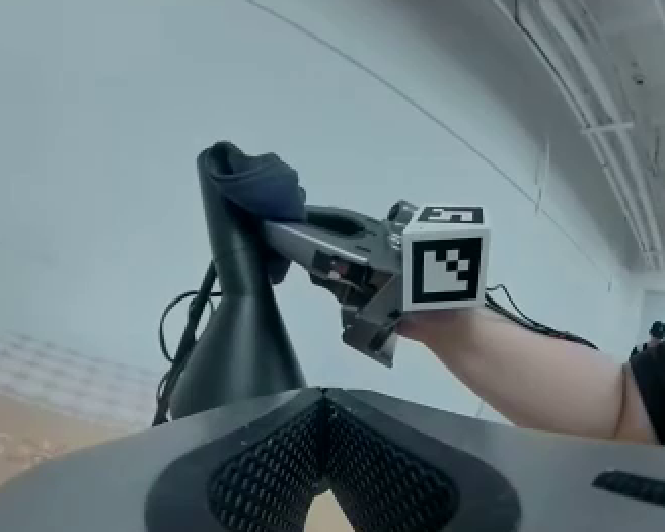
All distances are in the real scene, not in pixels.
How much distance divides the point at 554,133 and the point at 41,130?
3307 mm

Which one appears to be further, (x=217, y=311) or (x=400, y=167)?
(x=400, y=167)

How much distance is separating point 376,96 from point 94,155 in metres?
1.162

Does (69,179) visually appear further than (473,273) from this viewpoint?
Yes

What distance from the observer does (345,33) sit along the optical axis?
1170 mm

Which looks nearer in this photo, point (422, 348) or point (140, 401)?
point (140, 401)

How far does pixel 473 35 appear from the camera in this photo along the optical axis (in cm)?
162.5

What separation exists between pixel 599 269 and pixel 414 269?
4004mm

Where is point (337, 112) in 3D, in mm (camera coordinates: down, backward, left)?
(-636, -1181, -24)

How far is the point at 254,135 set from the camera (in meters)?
1.025

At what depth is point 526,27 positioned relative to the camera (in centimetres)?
122.6

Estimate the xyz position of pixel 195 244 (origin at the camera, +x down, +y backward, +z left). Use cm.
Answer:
(-6.6, -95.9, 45.2)

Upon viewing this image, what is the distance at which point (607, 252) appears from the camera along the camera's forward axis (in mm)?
3060

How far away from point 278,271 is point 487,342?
0.691ft

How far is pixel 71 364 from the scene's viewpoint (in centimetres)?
66.8

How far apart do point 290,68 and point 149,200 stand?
2.444 feet

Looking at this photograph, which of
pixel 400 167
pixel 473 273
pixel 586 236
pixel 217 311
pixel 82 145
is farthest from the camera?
pixel 586 236

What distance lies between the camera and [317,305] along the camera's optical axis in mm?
1201

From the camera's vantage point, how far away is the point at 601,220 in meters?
2.888

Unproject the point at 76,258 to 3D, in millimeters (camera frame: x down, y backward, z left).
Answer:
(-6, -775, 786)

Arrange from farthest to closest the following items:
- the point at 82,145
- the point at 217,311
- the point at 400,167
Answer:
1. the point at 400,167
2. the point at 82,145
3. the point at 217,311

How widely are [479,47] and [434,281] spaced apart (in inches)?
87.91

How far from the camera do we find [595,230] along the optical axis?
2.771 meters
